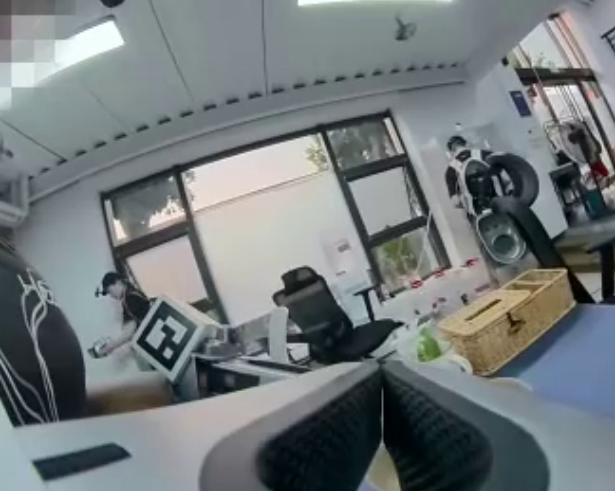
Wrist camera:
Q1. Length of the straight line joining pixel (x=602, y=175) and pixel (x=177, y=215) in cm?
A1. 603 cm

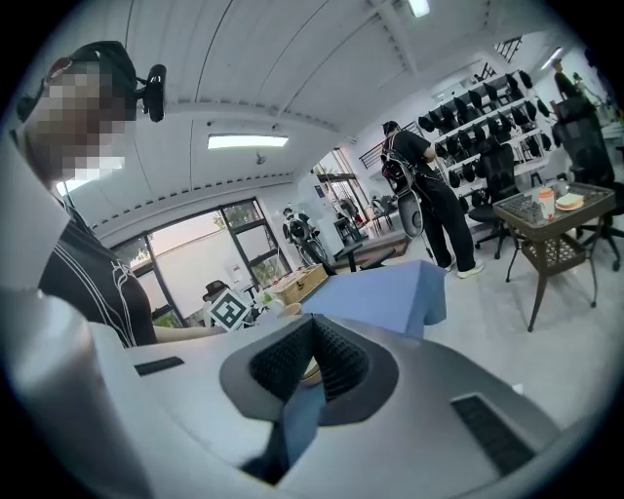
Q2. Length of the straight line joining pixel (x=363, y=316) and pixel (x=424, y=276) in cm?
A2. 26 cm

